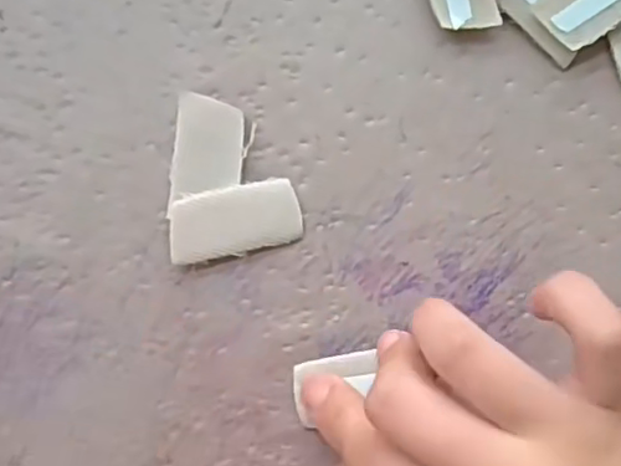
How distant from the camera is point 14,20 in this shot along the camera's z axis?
0.28 m

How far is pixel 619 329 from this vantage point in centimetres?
17.3

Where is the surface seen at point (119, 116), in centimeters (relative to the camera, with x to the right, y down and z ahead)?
(-6.2, -4.1, 26.9)

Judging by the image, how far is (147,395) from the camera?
0.864 feet

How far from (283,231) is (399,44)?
0.08 m

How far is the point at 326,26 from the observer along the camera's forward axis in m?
0.26

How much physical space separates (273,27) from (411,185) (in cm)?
7.5

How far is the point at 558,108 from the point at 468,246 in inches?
2.46

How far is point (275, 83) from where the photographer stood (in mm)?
265

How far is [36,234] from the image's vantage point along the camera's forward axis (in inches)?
10.63

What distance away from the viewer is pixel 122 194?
0.876ft

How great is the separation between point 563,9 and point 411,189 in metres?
0.09

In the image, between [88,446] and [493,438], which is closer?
[493,438]

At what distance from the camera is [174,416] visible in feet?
0.86

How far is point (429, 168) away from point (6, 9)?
0.15 m

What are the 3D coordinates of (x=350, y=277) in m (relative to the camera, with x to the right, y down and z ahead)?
(0.016, 0.016, 0.258)

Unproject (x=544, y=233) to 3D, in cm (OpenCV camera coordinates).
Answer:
(8.7, 0.0, 25.1)

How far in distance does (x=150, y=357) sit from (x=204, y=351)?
0.02 metres

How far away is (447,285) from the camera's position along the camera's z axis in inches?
9.99
